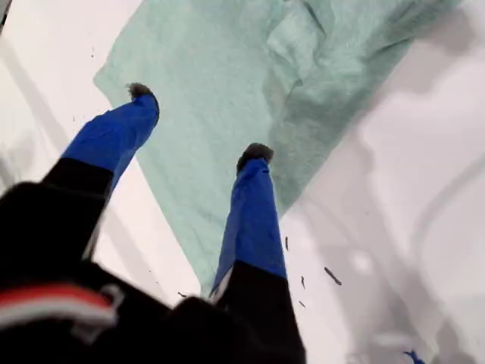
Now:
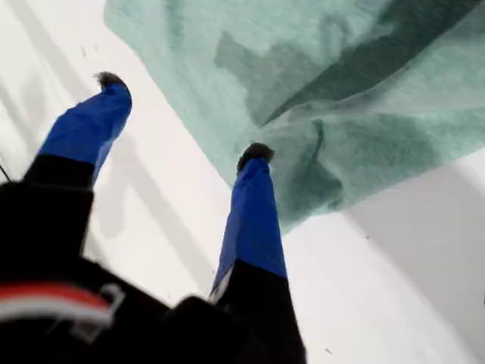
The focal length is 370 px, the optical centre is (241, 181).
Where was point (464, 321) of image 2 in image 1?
[290, 232]
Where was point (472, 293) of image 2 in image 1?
[291, 213]
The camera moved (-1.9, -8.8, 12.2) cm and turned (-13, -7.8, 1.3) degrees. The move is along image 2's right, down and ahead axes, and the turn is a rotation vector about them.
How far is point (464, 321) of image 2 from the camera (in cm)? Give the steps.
Match in image 1: (290, 232)
Lens distortion: small
With the camera's turn undone = (290, 232) rotated by (13, 7.8, -1.3) degrees = (343, 146)
Shift in y = 146 − 321 = -175 px
Pixels from centre = 146 − 181 = -35 px
Depth = (focal length × move down − pixels from centre × move ahead) / shift = (370 × (-8.8) − (-35) × 12.2) / (-175) = (-3256 − (-427)) / (-175) = -2829 / (-175) = 16.2 cm
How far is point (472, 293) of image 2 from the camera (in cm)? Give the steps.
Match in image 1: (291, 213)
Lens distortion: small
With the camera's turn undone = (291, 213) rotated by (13, 7.8, -1.3) degrees = (344, 126)
Shift in y = 126 − 293 = -167 px
Pixels from centre = 126 − 181 = -55 px
Depth = (focal length × move down − pixels from centre × move ahead) / shift = (370 × (-8.8) − (-55) × 12.2) / (-167) = (-3256 − (-671)) / (-167) = -2585 / (-167) = 15.5 cm
